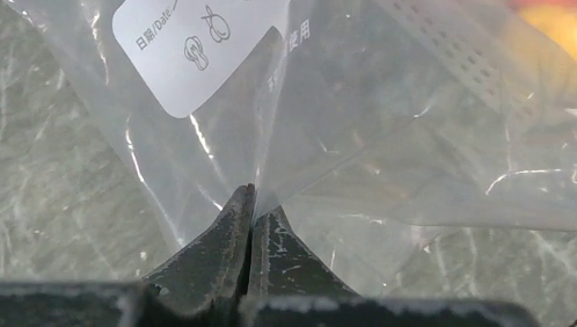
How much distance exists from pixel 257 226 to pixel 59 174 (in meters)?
0.328

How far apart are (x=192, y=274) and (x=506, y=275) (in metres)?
0.373

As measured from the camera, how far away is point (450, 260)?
39.9 cm

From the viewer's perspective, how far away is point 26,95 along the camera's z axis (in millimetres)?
399

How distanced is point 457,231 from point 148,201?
244 mm

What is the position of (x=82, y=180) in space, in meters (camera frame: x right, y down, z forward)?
(-0.161, 0.013, 0.389)

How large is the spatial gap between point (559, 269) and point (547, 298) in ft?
0.083

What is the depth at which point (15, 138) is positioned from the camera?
1.285 feet

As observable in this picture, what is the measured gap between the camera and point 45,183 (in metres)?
0.387

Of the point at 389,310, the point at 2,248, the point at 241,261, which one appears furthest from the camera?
the point at 2,248

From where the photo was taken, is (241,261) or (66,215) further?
(66,215)

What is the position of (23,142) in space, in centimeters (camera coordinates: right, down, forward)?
(-21.1, -1.7, 39.2)

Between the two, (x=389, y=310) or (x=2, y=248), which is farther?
(x=2, y=248)

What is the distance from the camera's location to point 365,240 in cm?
39.7

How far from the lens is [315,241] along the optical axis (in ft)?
1.291

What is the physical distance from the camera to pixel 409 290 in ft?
1.286

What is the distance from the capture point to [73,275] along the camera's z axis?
1.231 ft

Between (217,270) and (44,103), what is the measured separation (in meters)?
0.370

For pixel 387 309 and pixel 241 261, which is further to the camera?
pixel 241 261

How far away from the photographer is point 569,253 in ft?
1.334

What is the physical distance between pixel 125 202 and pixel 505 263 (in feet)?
0.993

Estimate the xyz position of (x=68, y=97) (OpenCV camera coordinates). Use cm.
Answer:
(-17.9, -5.4, 40.1)

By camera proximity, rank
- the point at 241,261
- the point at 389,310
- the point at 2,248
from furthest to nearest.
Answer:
the point at 2,248
the point at 241,261
the point at 389,310
